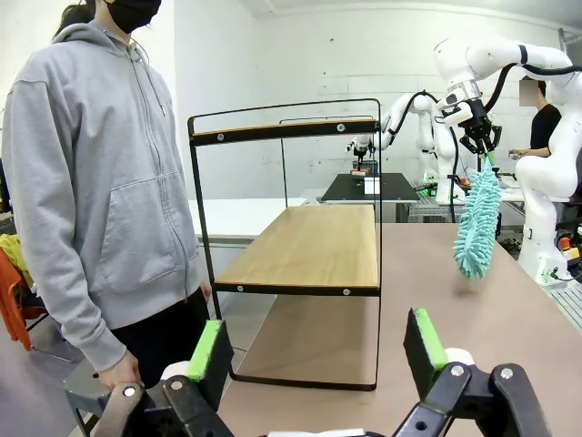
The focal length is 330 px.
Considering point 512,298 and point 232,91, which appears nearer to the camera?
point 512,298

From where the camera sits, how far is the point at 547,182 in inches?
29.62

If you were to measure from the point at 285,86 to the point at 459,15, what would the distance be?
7.258ft

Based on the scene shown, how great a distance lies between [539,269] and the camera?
811 mm

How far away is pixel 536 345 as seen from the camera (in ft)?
1.349

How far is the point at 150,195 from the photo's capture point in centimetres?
58.2

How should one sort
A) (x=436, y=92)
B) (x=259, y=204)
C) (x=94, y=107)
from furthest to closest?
(x=436, y=92)
(x=259, y=204)
(x=94, y=107)

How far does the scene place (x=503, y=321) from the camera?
497mm

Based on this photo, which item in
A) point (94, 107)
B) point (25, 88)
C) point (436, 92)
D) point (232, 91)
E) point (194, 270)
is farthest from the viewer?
point (436, 92)

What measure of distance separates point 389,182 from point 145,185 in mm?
2127

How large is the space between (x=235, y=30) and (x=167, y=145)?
100.31 inches

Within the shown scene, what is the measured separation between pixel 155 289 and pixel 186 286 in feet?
0.283

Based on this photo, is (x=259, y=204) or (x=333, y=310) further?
(x=259, y=204)

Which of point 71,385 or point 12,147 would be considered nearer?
point 12,147

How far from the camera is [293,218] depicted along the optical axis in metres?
0.656

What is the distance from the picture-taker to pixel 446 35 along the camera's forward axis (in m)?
2.965

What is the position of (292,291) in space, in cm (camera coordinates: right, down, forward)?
(0.1, 7.9, 37.5)

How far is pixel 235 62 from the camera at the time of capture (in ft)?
8.801

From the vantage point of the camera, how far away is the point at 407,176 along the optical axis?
329.4cm

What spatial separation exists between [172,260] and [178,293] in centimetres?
7.6

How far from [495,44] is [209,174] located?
2.005 m

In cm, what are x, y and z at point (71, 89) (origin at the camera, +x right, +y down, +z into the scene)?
(-35.9, -21.8, 42.2)

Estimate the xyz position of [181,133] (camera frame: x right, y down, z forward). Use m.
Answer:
(-0.682, -0.558, 1.916)
